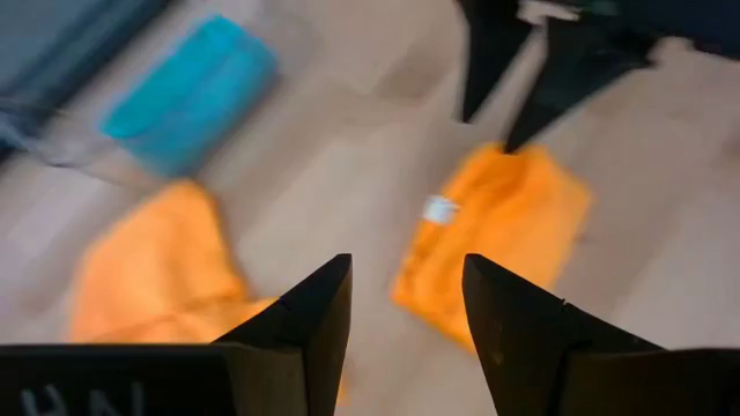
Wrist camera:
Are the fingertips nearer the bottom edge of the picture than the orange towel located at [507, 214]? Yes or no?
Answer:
Yes.
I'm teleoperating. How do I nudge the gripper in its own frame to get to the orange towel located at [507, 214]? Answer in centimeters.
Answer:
It's 9.2 centimeters to the right, 4.4 centimeters down and 17.3 centimeters forward.
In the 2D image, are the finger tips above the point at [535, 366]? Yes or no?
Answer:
Yes.
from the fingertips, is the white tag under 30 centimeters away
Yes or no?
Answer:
Yes
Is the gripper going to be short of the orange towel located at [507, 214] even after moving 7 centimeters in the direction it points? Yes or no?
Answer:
Yes
